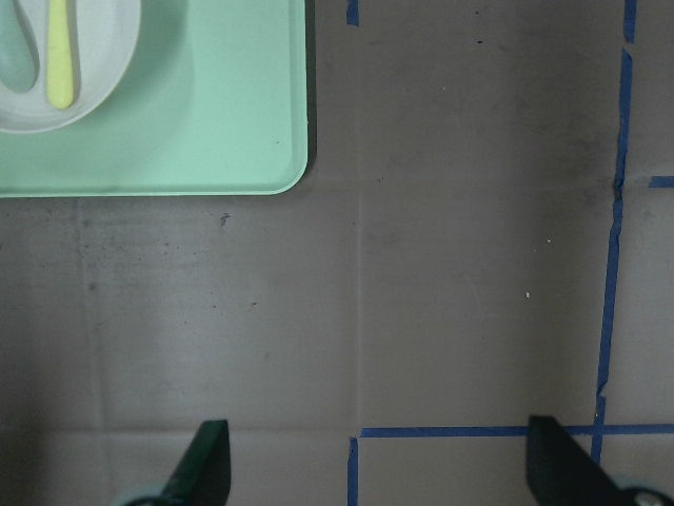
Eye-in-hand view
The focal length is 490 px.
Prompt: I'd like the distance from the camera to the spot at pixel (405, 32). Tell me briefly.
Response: The camera is separated from the spot at pixel (405, 32) by 0.411 metres.

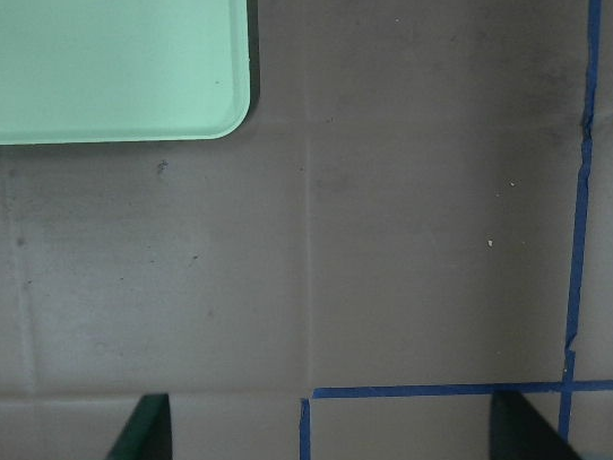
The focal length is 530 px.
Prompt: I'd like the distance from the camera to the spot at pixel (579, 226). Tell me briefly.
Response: The camera is separated from the spot at pixel (579, 226) by 0.453 metres.

